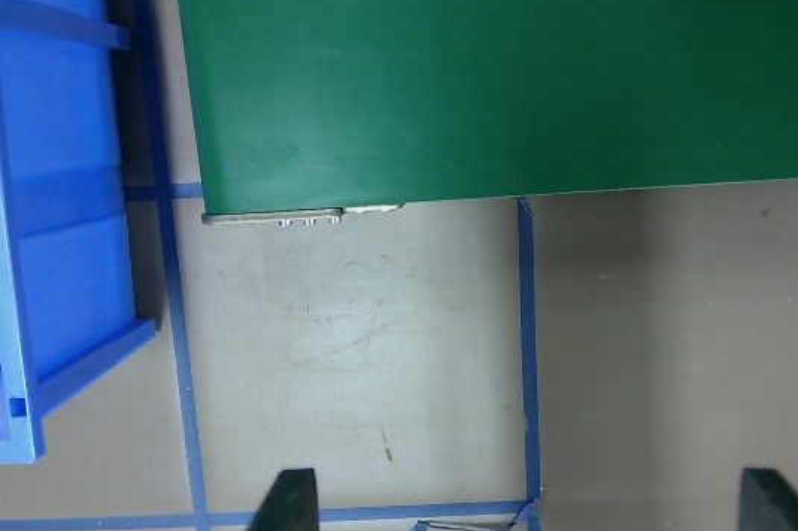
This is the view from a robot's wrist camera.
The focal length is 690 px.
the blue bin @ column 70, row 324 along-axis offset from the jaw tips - 228 mm
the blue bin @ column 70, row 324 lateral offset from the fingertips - Left: 247 mm
